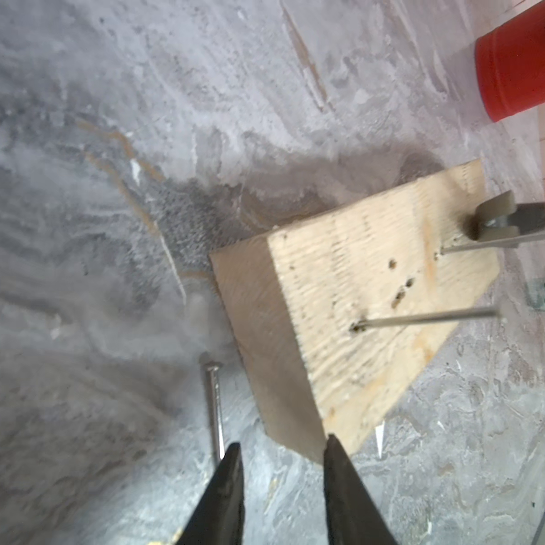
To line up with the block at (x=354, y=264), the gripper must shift right.
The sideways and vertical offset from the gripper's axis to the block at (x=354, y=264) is 0.026 m right and 0.041 m up.
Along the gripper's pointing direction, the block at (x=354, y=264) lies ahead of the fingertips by 0.041 m.
